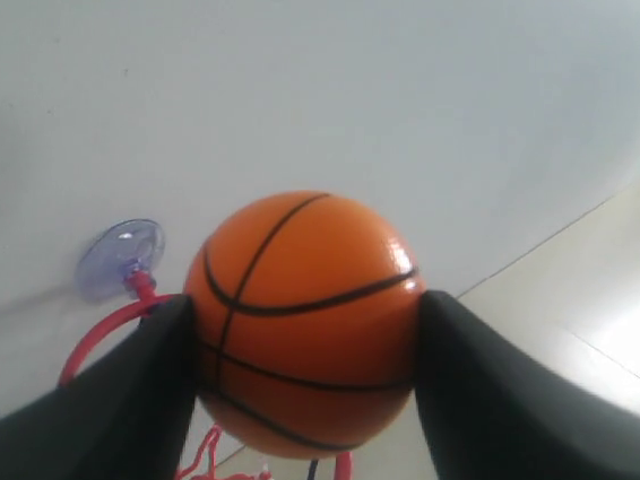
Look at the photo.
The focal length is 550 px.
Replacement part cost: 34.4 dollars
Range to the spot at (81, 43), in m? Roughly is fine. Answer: 0.16 m
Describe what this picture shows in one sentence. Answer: An orange ball with black lines, like a basketball, is between two dark gripper fingers in front of a pale surface, with a clear suction cup and some red parts nearby.
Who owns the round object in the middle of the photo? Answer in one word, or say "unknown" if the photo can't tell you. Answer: Unknown
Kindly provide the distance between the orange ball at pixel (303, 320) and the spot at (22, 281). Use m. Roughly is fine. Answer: 0.13 m
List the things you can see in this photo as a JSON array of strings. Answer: ["orange ball with black lines", "dark gripper fingers", "clear suction cup", "red curved bar", "red netting or cord", "pale surface"]
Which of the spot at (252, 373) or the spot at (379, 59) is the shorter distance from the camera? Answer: the spot at (252, 373)
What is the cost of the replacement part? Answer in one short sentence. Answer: The replacement part costs 34.4 dollars.
